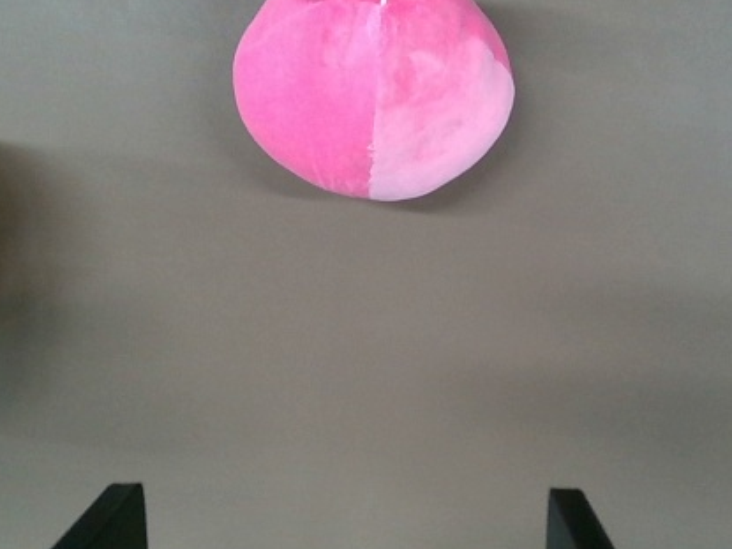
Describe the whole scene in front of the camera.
A soft, rounded plush object in two shades of pink rests on a plain grey-beige surface, partly cut off by the top edge of the photo. A blurry brown shape shows at the left edge. Two dark gripper tips are visible in the bottom corners.
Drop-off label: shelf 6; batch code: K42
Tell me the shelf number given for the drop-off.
Shelf 6
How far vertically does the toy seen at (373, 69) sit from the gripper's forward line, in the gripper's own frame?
Offset is 138 mm up.
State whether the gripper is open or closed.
The gripper is open.
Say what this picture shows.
It shows a pink plush object on a plain greyish surface, seen from above a gripper with two dark fingertips.
